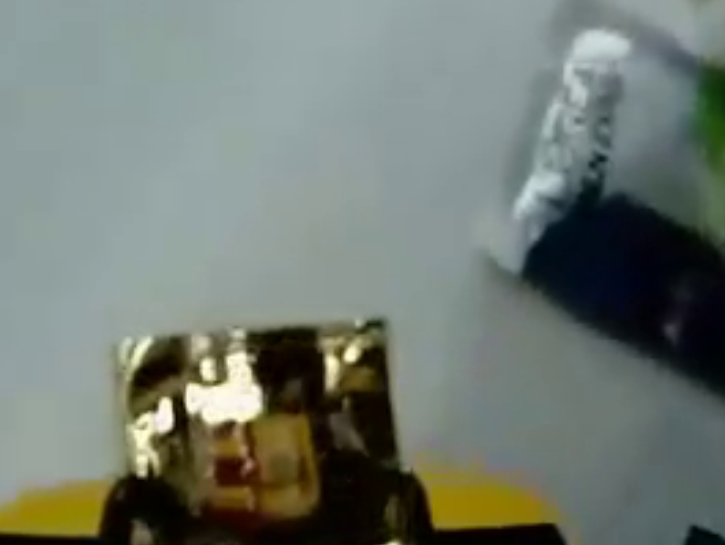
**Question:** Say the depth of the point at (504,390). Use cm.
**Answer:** That's 13.9 cm.

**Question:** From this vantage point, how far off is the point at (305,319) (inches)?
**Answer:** Its depth is about 5.4 in.

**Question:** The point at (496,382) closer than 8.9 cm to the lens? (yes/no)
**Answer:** no

